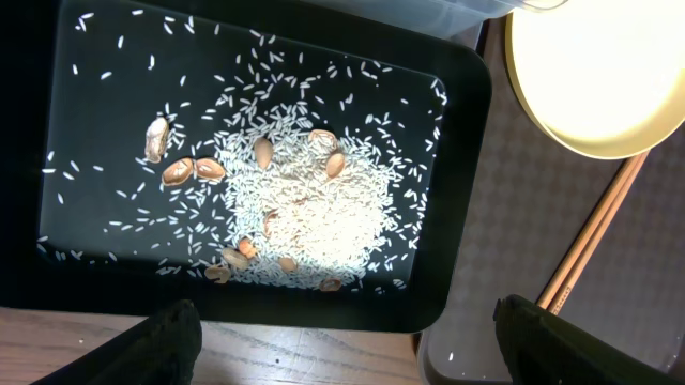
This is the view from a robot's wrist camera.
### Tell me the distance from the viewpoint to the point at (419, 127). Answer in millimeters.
I'd say 252 mm.

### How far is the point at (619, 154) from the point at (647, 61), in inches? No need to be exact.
3 in or so.

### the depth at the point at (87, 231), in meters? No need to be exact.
It's 0.22 m away.

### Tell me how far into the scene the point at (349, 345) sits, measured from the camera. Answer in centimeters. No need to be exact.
That's 27 cm.

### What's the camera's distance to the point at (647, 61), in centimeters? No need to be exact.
That's 28 cm.

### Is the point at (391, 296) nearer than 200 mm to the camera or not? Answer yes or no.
No.

